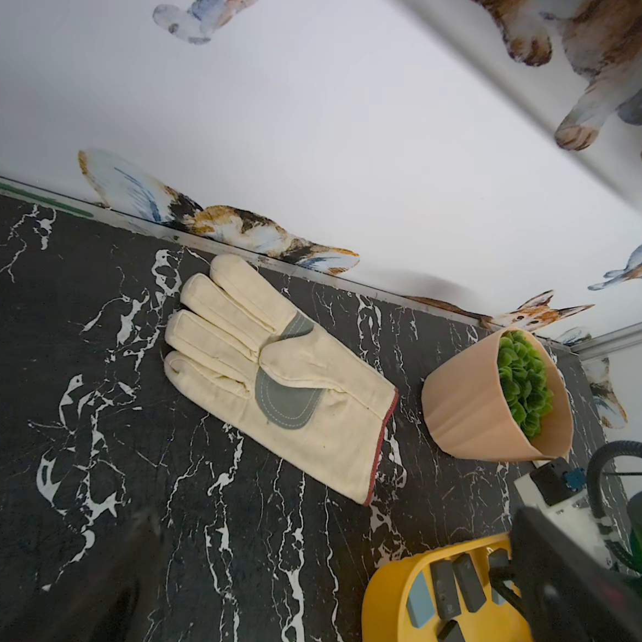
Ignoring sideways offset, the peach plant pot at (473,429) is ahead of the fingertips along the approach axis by 22.9 centimetres.
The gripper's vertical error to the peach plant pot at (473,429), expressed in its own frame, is 17.8 centimetres down.
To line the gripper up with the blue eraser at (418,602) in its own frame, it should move 7.4 centimetres right and 29.0 centimetres down.
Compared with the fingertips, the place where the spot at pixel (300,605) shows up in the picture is lower.
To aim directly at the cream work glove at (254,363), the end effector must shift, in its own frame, down.
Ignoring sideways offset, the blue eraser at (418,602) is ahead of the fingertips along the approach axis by 13.3 centimetres.
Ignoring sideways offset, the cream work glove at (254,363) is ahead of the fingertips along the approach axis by 22.5 centimetres.
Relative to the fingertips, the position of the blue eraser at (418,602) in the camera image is lower.
